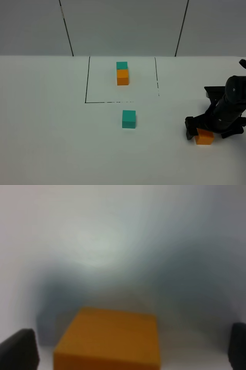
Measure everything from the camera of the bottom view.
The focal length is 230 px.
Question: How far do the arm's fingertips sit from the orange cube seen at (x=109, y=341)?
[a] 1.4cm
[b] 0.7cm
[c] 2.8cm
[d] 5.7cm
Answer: c

